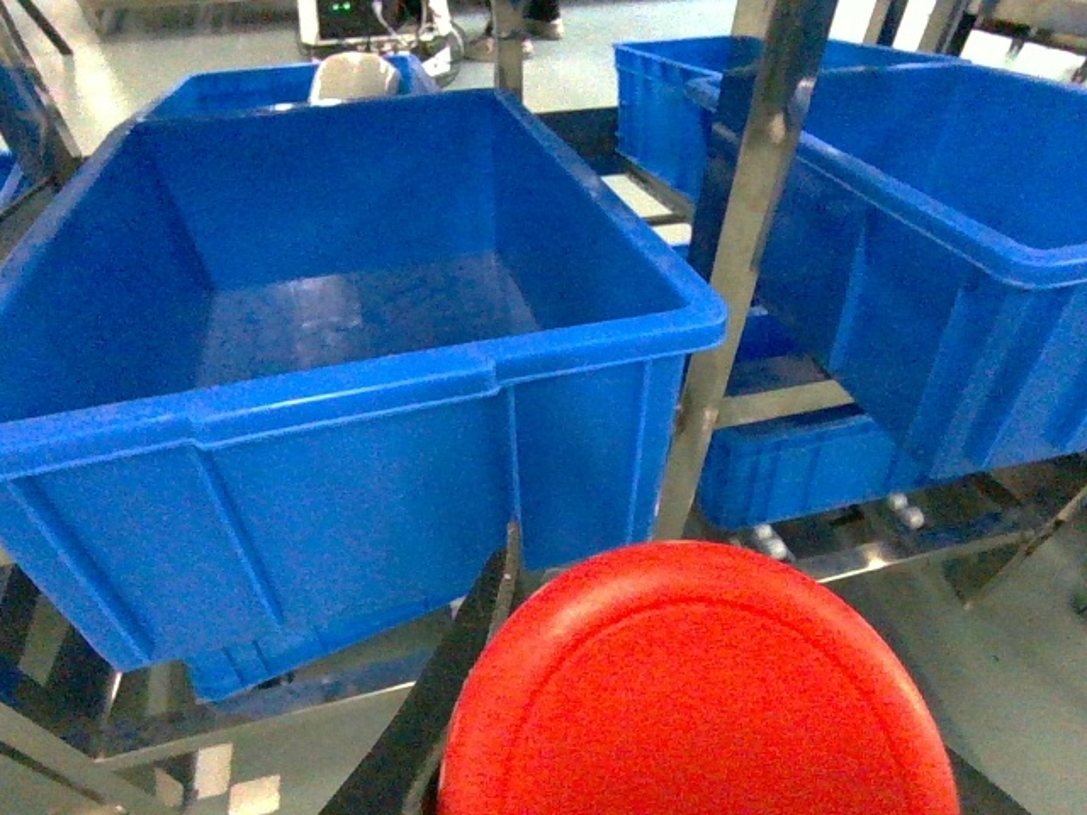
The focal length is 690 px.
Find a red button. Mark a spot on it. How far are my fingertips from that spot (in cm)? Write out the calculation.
Where the fingertips would meet: at (617, 574), depth ~ 10.0 cm
Red button: at (705, 696), depth ~ 6.1 cm
Ahead = object depth - fingertip depth = 6.1 - 10.0 = -3.9 cm
Right of the fingertips ~ 0.5 cm
Down from the fingertips ~ 0.2 cm
Total distance = sqrt(ahead**2 + right**2 + down**2) = sqrt((-3.9)**2 + 0.5**2 + 0.2**2) = 3.9 cm
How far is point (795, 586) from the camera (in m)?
0.063
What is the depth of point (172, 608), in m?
0.331
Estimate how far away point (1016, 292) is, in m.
0.372
